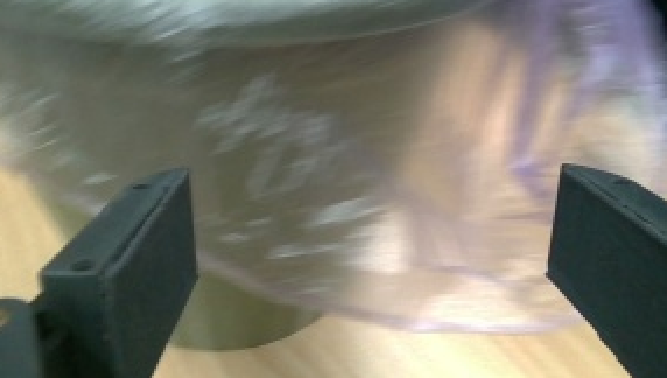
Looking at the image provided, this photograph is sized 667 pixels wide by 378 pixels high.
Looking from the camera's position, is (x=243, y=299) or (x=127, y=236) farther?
(x=243, y=299)

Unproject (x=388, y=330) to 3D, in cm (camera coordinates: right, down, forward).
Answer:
(2.9, 7.4, 27.1)

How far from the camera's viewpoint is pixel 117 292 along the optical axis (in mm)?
67

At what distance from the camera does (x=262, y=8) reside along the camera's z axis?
0.325 ft

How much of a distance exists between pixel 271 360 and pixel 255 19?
194 mm

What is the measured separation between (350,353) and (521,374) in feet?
0.288

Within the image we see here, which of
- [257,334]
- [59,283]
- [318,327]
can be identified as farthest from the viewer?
[318,327]

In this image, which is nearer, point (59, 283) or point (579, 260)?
point (59, 283)

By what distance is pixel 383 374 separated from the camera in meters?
0.256

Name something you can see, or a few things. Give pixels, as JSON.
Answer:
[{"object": "skirt", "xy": [441, 250]}]

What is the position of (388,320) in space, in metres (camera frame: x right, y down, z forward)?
(0.026, 0.063, 0.250)

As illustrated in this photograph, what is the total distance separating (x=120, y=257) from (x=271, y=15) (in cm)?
5.6

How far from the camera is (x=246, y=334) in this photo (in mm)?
244

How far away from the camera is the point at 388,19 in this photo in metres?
0.106

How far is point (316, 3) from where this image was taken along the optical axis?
0.327 feet

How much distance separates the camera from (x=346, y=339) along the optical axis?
10.47 inches

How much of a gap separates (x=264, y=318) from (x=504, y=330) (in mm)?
127

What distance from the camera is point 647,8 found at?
1489 millimetres
